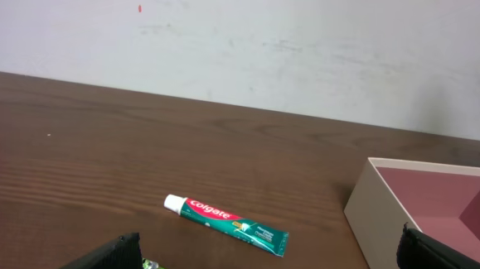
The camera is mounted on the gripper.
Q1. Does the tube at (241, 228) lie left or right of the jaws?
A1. left

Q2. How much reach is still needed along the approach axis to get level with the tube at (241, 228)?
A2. around 15.8 centimetres

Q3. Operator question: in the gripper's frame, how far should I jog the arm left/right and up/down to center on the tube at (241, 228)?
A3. left: 2.5 centimetres, then down: 13.7 centimetres

